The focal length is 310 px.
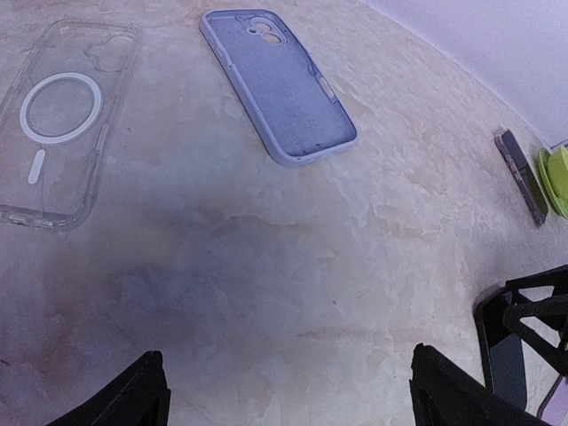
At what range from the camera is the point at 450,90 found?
0.36 meters

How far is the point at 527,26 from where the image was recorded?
13.38 inches

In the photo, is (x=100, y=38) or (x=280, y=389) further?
(x=100, y=38)

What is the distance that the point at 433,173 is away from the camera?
26.8cm

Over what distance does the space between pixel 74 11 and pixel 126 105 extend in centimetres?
11.7

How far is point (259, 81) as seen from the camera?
0.21 m

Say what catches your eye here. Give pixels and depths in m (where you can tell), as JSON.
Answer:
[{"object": "lavender case", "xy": [278, 84], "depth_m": 0.219}, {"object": "clear case", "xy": [62, 124]}]

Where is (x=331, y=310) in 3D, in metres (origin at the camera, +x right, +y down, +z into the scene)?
(0.027, 0.057, 0.178)

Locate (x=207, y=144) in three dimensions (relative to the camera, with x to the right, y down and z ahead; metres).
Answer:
(-0.047, -0.042, 0.182)

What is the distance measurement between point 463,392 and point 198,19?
0.28 meters

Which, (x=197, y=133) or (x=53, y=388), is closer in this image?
(x=53, y=388)

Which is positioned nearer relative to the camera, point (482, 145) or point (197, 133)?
point (197, 133)

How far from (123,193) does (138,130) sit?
41mm

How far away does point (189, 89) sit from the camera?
7.49 inches

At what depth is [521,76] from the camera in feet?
1.45

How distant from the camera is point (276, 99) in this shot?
0.698ft

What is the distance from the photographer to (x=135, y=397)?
2.79 inches

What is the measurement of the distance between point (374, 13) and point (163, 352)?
0.44 meters
